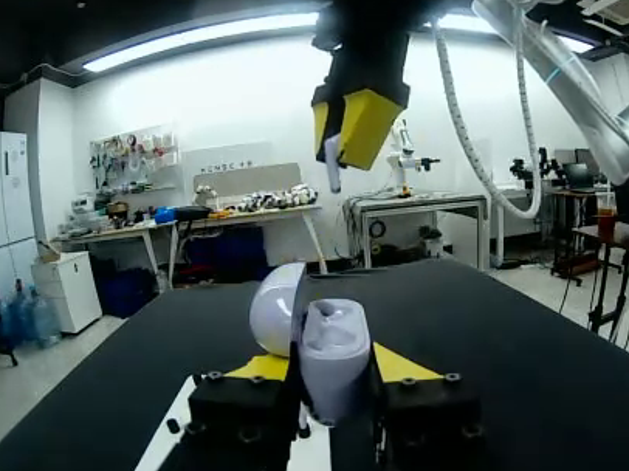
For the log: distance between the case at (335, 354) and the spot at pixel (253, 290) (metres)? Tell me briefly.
Around 0.59 m.
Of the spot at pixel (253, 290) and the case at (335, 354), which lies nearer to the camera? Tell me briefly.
The case at (335, 354), by the look of it.
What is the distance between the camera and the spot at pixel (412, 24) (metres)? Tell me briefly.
Approximately 0.14 m.
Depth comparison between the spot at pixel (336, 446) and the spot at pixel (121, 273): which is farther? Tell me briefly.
The spot at pixel (121, 273) is farther.
